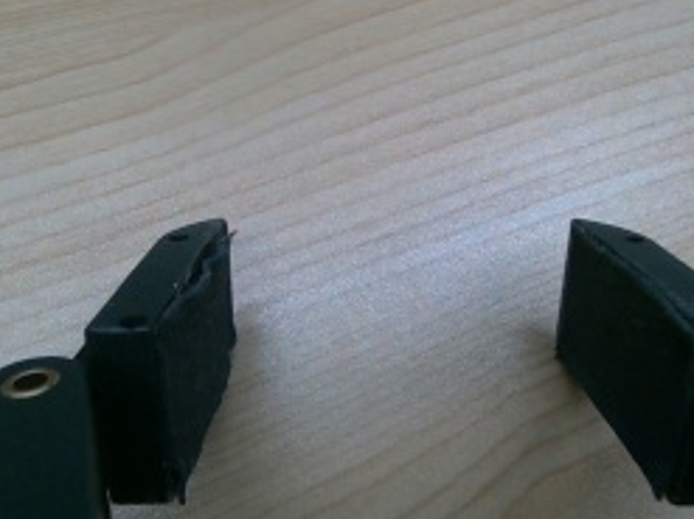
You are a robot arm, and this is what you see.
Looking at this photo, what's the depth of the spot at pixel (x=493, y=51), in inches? ~5.6 inches
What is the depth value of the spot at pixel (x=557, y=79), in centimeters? ~13.8 centimeters
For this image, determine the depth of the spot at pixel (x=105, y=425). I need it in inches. ~2.7 inches
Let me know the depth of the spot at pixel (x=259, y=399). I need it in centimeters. ~10.4 centimeters
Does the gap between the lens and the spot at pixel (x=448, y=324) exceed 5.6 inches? no
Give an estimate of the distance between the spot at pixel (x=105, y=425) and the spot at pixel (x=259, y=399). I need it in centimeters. ~3.8 centimeters
